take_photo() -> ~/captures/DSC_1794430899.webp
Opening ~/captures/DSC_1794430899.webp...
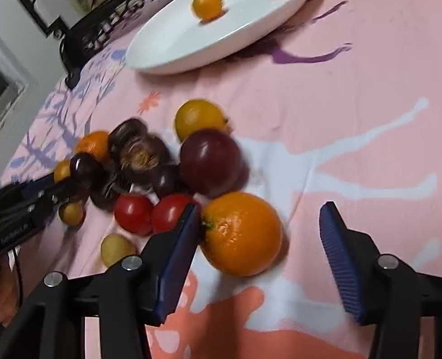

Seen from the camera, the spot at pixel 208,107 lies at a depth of 0.185 m.
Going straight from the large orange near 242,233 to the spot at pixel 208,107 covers 0.101 m.
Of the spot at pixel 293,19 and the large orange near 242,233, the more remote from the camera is the spot at pixel 293,19.
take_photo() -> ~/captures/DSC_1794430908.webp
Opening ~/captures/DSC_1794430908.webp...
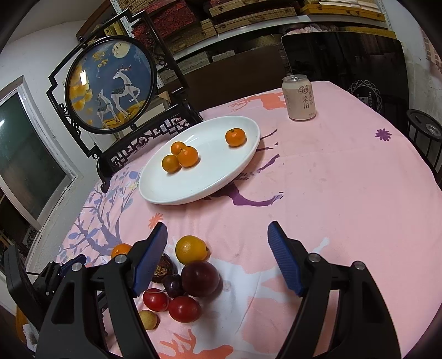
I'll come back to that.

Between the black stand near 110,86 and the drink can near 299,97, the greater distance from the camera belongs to the black stand.
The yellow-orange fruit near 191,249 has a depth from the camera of 0.174 m.
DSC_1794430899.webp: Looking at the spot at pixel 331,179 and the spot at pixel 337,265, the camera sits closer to the spot at pixel 337,265.
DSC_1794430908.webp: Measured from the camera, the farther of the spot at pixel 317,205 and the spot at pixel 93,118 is the spot at pixel 93,118.
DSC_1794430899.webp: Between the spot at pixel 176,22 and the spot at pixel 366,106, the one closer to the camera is the spot at pixel 366,106.
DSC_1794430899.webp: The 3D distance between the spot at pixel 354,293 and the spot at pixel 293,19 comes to 0.261 m.
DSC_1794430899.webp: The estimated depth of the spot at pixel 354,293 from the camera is 0.068 m.
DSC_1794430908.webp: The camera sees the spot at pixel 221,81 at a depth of 1.000 m.
